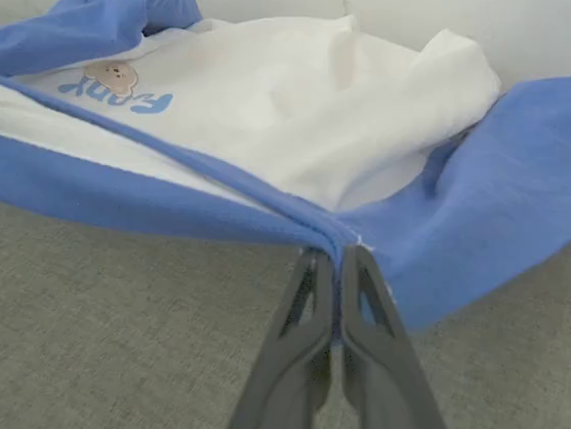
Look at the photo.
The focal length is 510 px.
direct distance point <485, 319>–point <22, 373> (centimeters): 19
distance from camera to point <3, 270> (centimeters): 25
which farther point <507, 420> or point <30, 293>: point <30, 293>
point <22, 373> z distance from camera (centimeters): 22
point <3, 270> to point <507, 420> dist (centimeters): 23
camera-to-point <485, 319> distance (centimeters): 21
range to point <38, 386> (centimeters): 21
